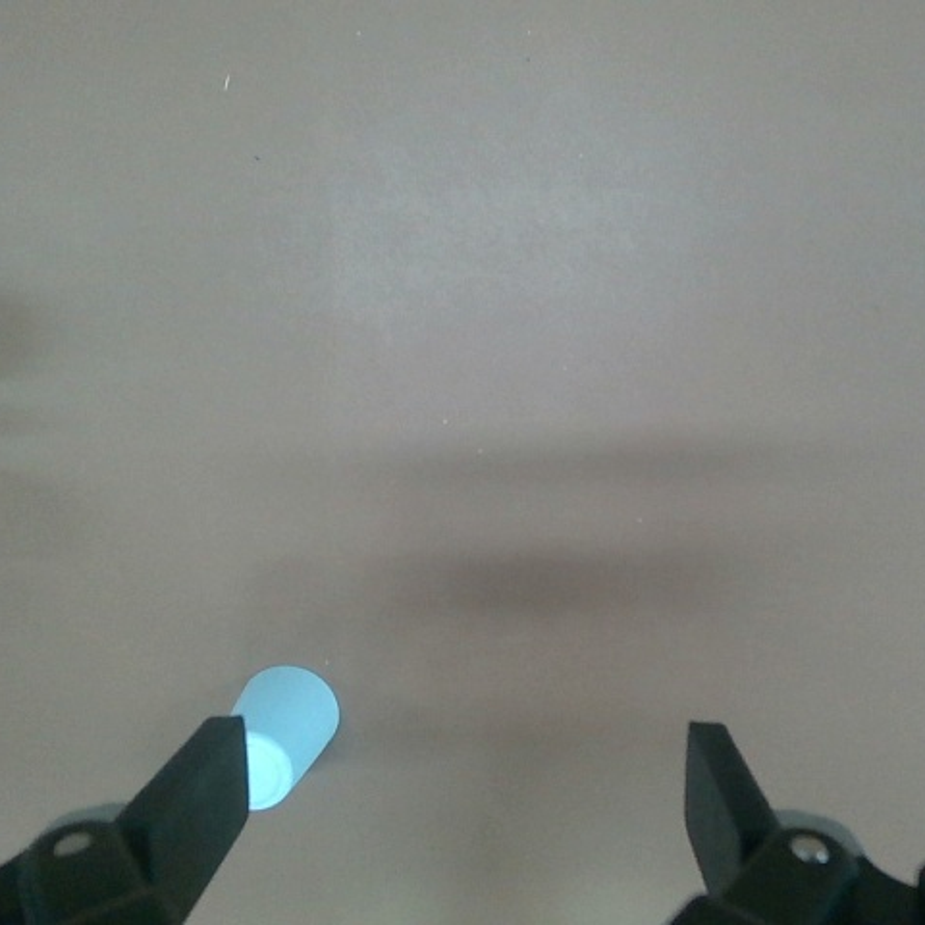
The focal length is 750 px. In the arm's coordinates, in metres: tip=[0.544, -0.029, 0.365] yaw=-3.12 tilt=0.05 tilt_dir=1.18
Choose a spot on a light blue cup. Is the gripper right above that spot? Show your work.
Light blue cup: at (290, 708)
Spot straight below the gripper: (512, 466)
Offset right in the picture ≈ -0.157 m
Offset up in the picture ≈ -0.164 m
Picture right, in the arm's axes = (cos(yaw), sin(yaw)) = (cos(-3.12), sin(-3.12)) = (-1.000, -0.022)
Picture up, in the arm's axes = (-sin(yaw), cos(yaw)) = (0.022, -1.000)
Move = offset right × picture right + offset up × picture up = -0.157 × (-1.000, -0.022) + (-0.164) × (0.022, -1.000) = (0.153, 0.167) m
Target = tip + move = (0.544, -0.029) + (0.153, 0.167) = (0.697, 0.138) m
Length of the move = √(0.153² + 0.167²) = 0.226 m
Lined up (within 0.02 m)? 0.226 ≥ 0.02, so no
